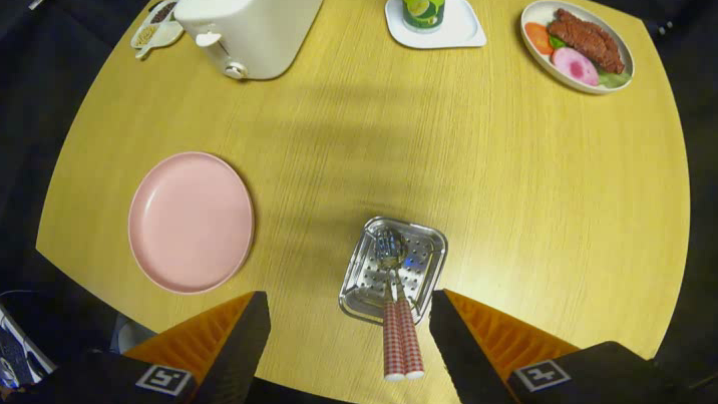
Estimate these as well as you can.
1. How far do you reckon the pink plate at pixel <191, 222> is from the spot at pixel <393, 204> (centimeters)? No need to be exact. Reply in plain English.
A straight line from the pink plate at pixel <191, 222> to the spot at pixel <393, 204> would be 27cm long.
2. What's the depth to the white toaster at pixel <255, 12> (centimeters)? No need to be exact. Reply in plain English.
The depth of the white toaster at pixel <255, 12> is 30cm.
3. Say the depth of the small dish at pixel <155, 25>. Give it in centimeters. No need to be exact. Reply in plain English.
From where the picture was taken, the small dish at pixel <155, 25> is about 51cm away.
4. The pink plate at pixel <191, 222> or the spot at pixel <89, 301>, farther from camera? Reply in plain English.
Out of the pink plate at pixel <191, 222> and the spot at pixel <89, 301>, the one further from the camera is the spot at pixel <89, 301>.
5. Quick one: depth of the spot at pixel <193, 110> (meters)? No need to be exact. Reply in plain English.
The camera is separated from the spot at pixel <193, 110> by 0.45m.
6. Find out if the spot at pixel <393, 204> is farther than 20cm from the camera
Yes
